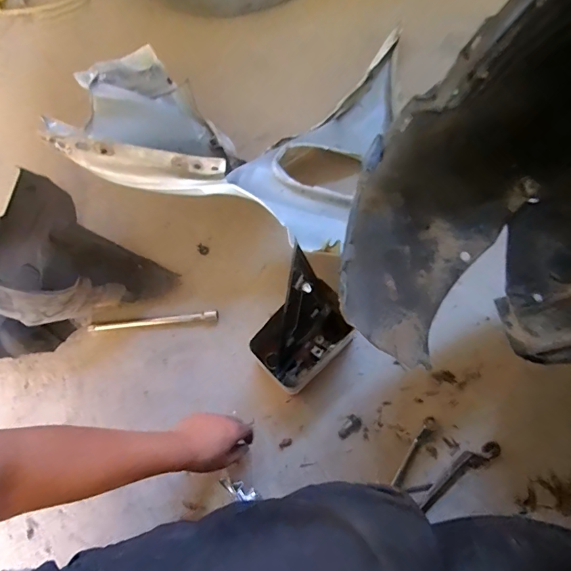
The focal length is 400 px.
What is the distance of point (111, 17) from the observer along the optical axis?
112.0 cm

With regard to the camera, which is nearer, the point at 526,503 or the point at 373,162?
the point at 373,162

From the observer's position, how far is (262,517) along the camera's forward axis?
404 mm

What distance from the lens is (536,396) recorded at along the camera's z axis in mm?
691

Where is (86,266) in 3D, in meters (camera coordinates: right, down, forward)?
(-0.393, -0.038, 0.792)

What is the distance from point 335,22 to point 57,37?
80.1 cm

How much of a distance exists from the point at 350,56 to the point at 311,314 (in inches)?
34.44

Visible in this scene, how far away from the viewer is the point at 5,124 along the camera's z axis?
1.038 m

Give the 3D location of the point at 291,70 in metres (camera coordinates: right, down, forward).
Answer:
(0.018, -0.620, 1.152)

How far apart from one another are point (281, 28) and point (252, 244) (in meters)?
0.699

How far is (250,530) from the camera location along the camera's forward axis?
39.6 centimetres

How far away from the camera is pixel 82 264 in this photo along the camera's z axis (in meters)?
0.789

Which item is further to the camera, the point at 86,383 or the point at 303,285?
the point at 86,383

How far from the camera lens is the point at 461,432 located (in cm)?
68.2

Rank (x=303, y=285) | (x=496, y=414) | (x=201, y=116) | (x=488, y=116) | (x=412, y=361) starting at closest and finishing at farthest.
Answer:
(x=412, y=361) → (x=488, y=116) → (x=303, y=285) → (x=496, y=414) → (x=201, y=116)

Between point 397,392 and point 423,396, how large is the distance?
0.045 meters

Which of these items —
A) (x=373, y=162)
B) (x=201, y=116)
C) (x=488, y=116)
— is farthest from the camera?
(x=201, y=116)

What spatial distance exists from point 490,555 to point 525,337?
25.8 centimetres

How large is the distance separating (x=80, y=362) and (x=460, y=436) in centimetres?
69.4

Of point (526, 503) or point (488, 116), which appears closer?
point (488, 116)

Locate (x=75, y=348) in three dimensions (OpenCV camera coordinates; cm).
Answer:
(-39.8, 11.9, 76.0)

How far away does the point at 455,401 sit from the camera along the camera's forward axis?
0.700 meters

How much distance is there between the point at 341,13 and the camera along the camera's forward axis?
3.736 ft
